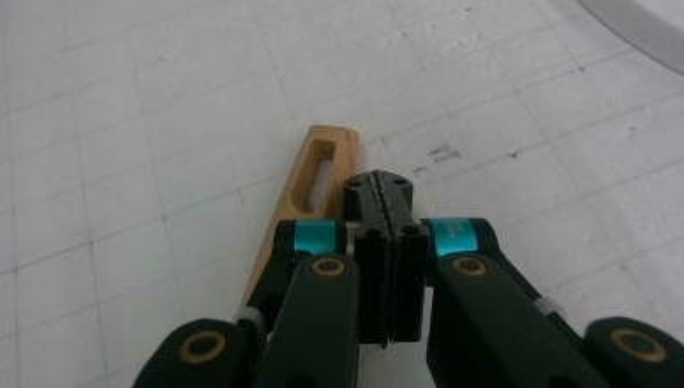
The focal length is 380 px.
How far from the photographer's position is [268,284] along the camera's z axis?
2.67 inches

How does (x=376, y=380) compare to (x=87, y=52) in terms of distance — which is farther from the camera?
(x=87, y=52)

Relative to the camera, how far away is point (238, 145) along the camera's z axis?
0.123 m

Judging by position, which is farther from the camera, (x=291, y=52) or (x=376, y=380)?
(x=291, y=52)

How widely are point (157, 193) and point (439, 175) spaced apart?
0.088m

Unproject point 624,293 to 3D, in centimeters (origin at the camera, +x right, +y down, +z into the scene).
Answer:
(7.4, 2.6, 10.2)

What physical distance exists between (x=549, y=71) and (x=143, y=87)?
138 mm

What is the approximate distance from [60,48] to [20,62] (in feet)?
0.051

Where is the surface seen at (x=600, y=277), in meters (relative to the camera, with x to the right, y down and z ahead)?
(0.069, 0.022, 0.104)

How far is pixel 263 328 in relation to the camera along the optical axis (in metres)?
0.063

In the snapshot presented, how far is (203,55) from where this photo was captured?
0.136 meters

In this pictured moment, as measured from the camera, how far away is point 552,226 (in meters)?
0.109

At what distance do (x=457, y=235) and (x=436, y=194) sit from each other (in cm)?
4.2

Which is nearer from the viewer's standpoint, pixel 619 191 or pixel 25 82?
pixel 619 191

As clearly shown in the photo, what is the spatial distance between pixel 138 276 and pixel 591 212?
0.132 m

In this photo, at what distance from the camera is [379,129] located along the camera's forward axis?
0.122 metres

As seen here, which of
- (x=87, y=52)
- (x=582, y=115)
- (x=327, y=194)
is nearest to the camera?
(x=327, y=194)

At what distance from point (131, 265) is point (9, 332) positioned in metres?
0.038

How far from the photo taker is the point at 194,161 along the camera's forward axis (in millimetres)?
122

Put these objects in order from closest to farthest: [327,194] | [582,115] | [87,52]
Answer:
[327,194]
[582,115]
[87,52]

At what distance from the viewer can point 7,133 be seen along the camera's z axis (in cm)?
13.0

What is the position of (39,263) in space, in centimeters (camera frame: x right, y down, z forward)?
(-9.2, 2.1, 11.4)

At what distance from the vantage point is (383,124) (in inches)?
4.83
